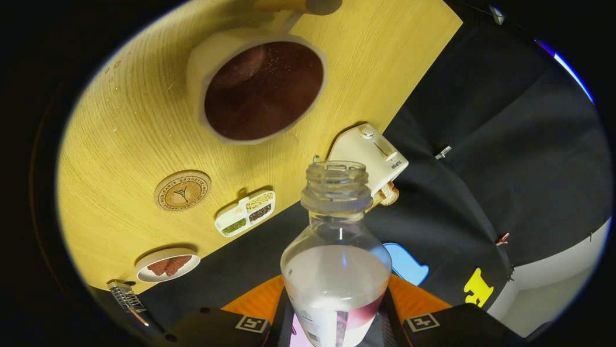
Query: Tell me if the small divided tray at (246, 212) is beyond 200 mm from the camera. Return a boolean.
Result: True
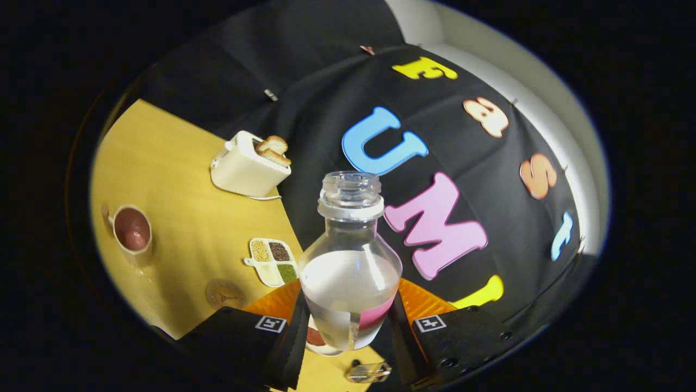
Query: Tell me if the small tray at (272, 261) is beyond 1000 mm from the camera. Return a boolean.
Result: False
